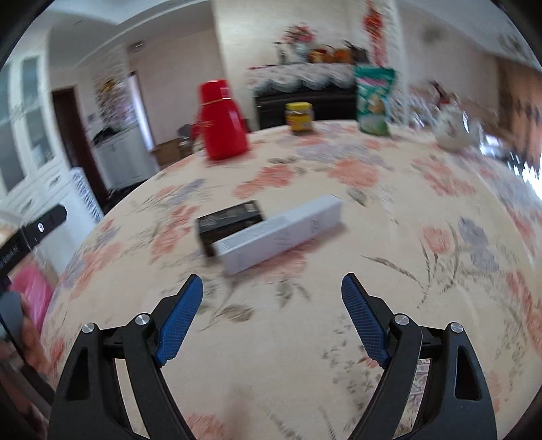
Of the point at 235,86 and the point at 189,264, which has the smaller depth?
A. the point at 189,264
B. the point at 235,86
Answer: A. the point at 189,264
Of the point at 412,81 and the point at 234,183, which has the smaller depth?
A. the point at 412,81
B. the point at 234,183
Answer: B. the point at 234,183
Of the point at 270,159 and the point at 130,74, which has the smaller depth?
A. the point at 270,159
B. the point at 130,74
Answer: A. the point at 270,159
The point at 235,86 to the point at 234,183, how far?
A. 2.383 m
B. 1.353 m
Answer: A. 2.383 m
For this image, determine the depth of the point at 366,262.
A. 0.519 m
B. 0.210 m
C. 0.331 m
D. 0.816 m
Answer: B. 0.210 m
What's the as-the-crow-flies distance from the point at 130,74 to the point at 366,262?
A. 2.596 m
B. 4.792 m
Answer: B. 4.792 m
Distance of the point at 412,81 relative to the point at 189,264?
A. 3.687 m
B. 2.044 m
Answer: A. 3.687 m
